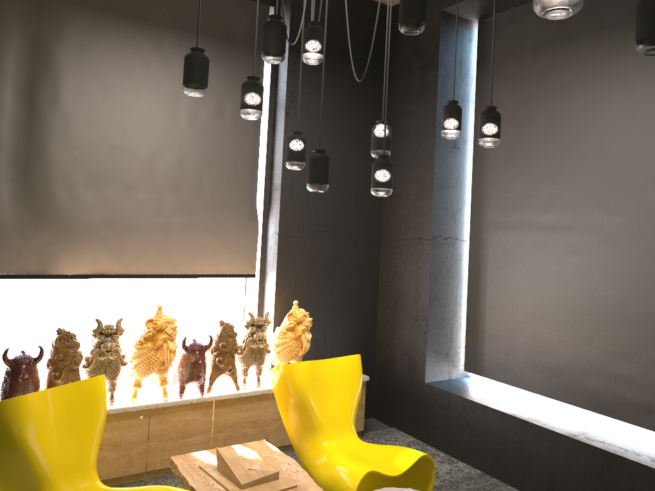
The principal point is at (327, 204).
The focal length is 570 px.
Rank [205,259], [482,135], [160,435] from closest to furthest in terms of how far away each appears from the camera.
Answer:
[482,135] < [160,435] < [205,259]

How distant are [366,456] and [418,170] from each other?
2.46 meters

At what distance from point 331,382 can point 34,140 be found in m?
2.66

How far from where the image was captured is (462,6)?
189 inches

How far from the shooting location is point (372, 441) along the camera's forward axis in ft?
15.5

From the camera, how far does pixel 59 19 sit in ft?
13.3

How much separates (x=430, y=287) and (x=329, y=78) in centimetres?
204

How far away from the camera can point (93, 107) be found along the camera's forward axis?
165 inches

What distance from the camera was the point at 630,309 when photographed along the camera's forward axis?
3.80 meters

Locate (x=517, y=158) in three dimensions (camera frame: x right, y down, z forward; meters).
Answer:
(1.56, -0.38, 4.65)

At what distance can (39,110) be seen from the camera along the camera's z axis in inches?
157

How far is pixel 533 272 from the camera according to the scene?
4.45 metres

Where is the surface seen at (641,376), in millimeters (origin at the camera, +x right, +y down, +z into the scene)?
(2056, 1126, 3708)

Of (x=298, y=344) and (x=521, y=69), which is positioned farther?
(x=521, y=69)

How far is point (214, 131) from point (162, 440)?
7.84 feet

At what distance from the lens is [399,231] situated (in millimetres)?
5176

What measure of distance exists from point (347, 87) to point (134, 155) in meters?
1.99

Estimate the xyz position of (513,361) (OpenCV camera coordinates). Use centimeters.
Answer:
(150, 126, 455)

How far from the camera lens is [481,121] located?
3.24m

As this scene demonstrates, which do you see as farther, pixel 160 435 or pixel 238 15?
pixel 238 15

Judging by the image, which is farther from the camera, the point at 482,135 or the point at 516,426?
the point at 516,426

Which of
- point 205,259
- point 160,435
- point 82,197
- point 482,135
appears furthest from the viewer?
point 205,259

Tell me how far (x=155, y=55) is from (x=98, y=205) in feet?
4.13
